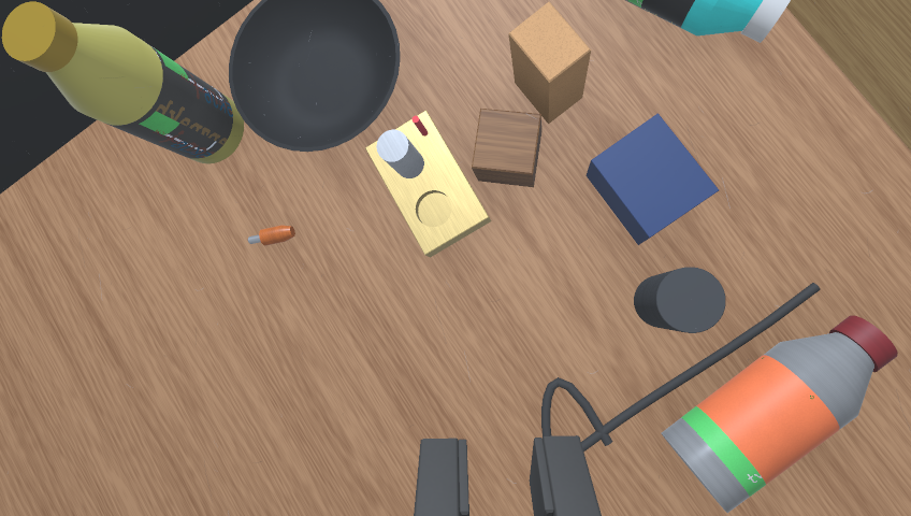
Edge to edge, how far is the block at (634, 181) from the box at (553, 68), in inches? 1.7 inches.
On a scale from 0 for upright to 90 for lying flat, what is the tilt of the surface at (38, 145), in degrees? 0°.
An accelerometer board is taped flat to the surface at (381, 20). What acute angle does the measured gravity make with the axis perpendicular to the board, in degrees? 54°.
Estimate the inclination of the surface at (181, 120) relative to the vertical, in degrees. 0°.
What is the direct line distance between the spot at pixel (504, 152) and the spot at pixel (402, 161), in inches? 2.5 inches.
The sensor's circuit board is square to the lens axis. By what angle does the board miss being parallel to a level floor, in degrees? 10°.
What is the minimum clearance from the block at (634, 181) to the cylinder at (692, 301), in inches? 0.9 inches.
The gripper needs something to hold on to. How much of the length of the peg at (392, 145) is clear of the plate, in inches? 1.7 inches.
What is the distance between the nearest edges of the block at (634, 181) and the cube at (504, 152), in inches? 1.3 inches.
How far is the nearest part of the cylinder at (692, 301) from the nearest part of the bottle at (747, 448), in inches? 1.6 inches.
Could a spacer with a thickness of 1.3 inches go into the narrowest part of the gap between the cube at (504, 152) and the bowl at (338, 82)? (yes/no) Yes.
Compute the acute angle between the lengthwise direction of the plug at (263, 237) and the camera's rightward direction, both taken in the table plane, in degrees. 10°.
